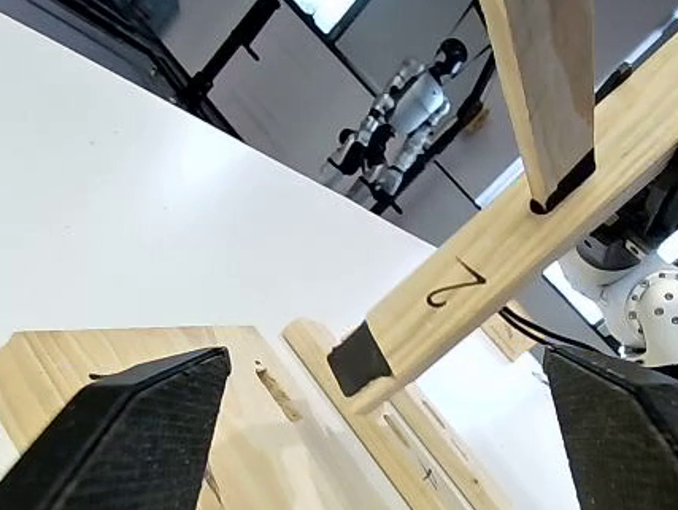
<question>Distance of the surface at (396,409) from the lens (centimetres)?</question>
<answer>approx. 40.4cm</answer>
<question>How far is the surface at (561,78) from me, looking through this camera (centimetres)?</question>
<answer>approx. 15.2cm</answer>
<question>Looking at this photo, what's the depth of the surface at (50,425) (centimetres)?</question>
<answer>approx. 6.6cm</answer>
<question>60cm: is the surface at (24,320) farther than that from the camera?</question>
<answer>no</answer>
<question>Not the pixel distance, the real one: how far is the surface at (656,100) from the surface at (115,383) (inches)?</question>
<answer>approx. 8.8in</answer>
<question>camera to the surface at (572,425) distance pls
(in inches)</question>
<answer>approx. 3.2in</answer>
